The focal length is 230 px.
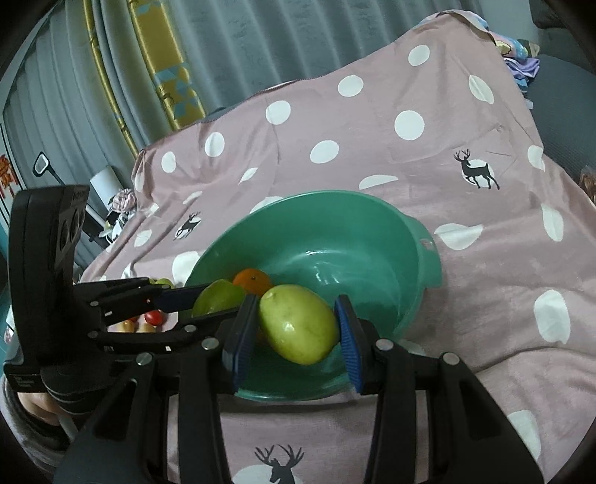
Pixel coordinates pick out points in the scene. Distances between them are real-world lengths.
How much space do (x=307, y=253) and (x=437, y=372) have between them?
8.51 inches

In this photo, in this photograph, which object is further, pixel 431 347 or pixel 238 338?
pixel 431 347

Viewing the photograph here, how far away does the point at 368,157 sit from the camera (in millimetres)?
425

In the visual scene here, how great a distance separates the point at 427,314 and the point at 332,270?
0.368ft

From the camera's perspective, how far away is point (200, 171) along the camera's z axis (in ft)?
1.996

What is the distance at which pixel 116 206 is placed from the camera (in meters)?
0.700

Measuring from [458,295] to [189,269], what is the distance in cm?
35.8

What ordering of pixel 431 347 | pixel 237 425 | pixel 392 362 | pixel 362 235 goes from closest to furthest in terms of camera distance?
pixel 392 362
pixel 237 425
pixel 431 347
pixel 362 235

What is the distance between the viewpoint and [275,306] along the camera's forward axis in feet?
0.330

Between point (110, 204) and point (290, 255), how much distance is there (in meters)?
0.960

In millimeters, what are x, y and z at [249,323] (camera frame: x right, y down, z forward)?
(-22, 34, 93)

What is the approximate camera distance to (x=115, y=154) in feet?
3.169

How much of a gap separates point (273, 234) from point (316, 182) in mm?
196

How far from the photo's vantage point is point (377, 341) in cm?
7.7

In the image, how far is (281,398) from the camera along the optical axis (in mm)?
97

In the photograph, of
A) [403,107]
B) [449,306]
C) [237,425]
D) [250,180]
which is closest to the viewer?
[237,425]

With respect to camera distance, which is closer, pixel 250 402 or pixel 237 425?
pixel 237 425

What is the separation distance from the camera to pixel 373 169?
0.394 meters

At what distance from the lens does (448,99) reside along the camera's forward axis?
317 mm

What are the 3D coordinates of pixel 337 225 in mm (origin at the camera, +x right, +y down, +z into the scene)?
(41, -20, 244)

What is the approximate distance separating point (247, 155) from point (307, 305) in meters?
0.554

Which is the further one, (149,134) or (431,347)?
(149,134)

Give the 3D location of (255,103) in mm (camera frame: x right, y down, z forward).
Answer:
(-120, -381, 529)
